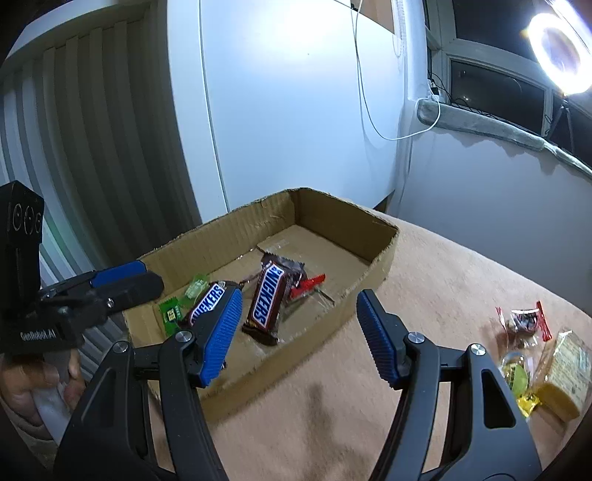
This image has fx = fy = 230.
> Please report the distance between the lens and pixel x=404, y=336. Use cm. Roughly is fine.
7 centimetres.
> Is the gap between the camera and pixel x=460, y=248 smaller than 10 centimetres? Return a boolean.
False
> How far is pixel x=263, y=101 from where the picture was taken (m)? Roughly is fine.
0.25 metres.
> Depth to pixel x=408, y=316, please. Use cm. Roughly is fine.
20 centimetres.
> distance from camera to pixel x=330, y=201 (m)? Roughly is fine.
0.29 metres.
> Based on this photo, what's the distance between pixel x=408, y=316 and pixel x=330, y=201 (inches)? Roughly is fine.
7 inches.
